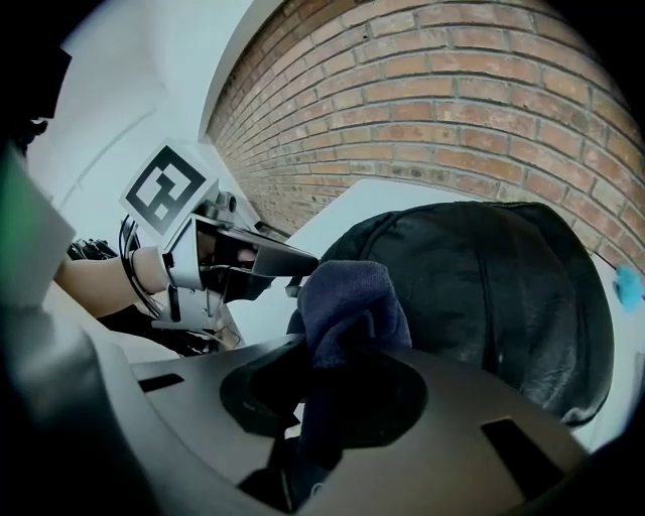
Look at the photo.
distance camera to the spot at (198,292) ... 11 cm
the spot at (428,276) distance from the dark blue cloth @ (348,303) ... 8 cm
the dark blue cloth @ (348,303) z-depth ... 9 cm
